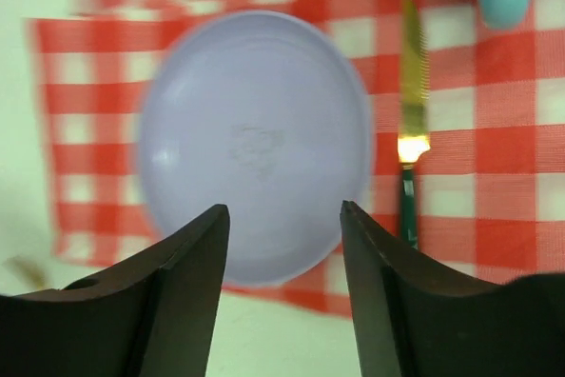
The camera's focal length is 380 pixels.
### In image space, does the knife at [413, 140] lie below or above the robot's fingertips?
Above

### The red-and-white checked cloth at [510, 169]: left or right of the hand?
Right

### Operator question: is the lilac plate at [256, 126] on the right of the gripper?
No

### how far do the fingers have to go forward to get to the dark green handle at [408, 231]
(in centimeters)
Approx. 3.9 cm

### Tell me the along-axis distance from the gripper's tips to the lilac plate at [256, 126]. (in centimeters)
Approx. 12.7 cm

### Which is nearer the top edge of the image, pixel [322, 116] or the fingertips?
Pixel [322, 116]

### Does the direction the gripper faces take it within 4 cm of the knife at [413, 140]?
No

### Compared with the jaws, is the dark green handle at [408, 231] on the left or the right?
Right

